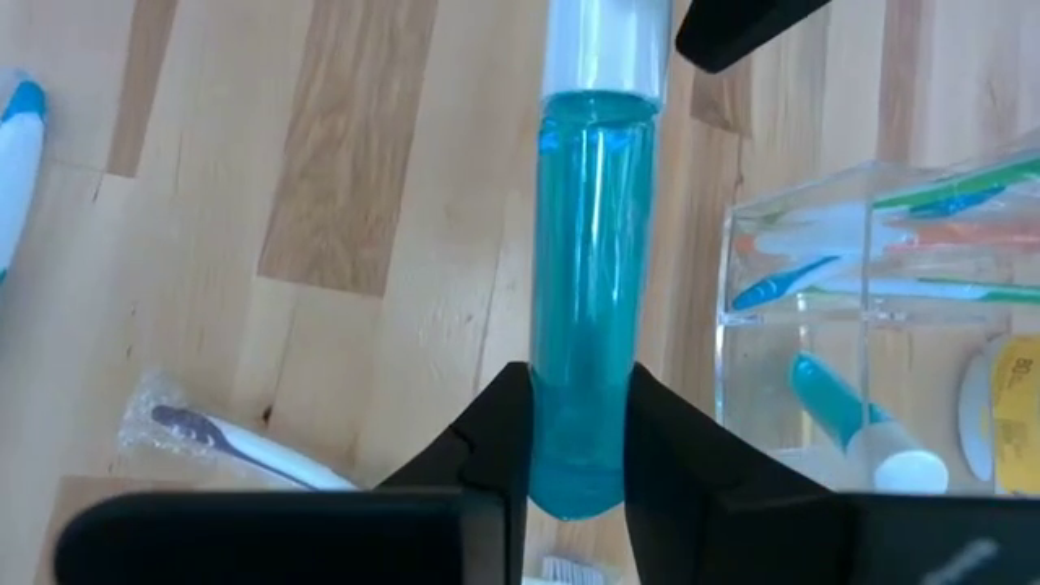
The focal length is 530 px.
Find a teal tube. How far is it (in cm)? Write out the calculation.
Location: (592, 278)
Endpoints: (534, 254), (646, 263)
Apparent span = sqrt((646 - 534)^2 + (263 - 254)^2) = 112 px
Actual span: about 2.0 cm
Distance = focal length * actual span / apparent span = 530 * 2.0 / 112 = 9.5 cm
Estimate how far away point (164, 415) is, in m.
0.18
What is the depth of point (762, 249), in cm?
24.8
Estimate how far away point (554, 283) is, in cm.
9.1
